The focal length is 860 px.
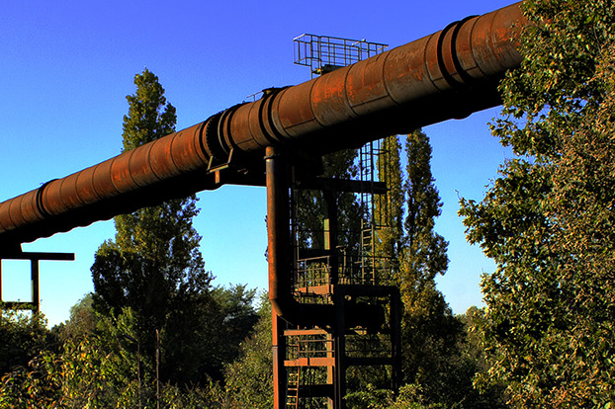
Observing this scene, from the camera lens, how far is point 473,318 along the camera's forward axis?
370 inches

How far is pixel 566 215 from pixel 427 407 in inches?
378

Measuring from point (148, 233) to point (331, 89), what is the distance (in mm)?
15815

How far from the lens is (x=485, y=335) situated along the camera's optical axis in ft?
30.9

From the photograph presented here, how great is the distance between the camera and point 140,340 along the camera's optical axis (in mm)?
27240

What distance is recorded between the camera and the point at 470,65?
11.9m

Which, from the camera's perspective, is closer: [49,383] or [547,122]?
[547,122]

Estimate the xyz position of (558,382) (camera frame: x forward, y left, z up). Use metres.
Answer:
(8.97, -2.60, -1.87)

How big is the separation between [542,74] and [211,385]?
15.8 meters

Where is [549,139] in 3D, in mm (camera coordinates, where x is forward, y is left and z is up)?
(9618, -2581, 659)

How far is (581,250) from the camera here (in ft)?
27.9

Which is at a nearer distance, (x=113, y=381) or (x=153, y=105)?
(x=113, y=381)

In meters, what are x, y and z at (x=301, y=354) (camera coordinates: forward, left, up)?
(18.41, 0.15, -3.27)

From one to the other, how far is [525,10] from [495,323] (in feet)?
11.7

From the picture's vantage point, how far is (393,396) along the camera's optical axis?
716 inches

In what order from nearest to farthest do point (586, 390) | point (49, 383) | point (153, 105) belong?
point (586, 390) < point (49, 383) < point (153, 105)

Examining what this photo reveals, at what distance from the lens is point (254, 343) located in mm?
30575

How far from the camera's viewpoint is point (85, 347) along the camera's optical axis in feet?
41.7

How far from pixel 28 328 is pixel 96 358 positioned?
469 inches

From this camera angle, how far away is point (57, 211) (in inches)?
807

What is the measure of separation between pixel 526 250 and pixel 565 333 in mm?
1029

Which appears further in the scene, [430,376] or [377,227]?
[377,227]

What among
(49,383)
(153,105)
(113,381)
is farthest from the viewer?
(153,105)
